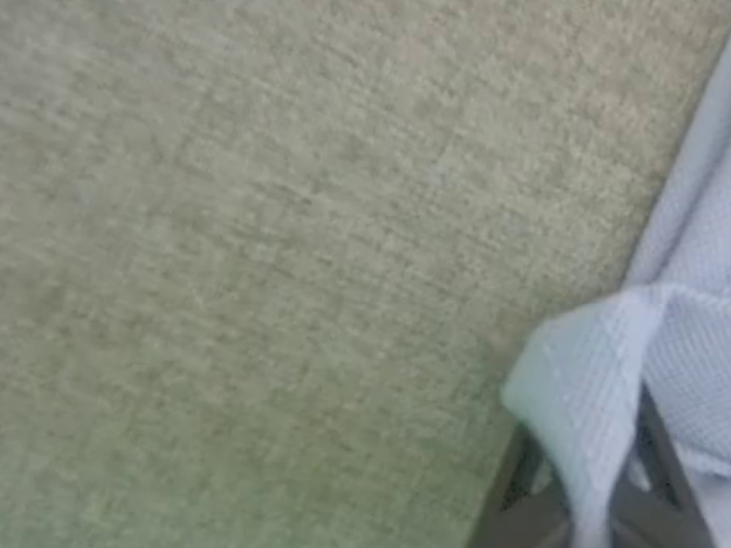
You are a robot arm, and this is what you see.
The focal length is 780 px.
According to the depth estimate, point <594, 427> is eight centimetres from the camera.
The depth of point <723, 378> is nine centimetres.
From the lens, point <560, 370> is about eight centimetres away.
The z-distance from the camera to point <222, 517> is ten centimetres.
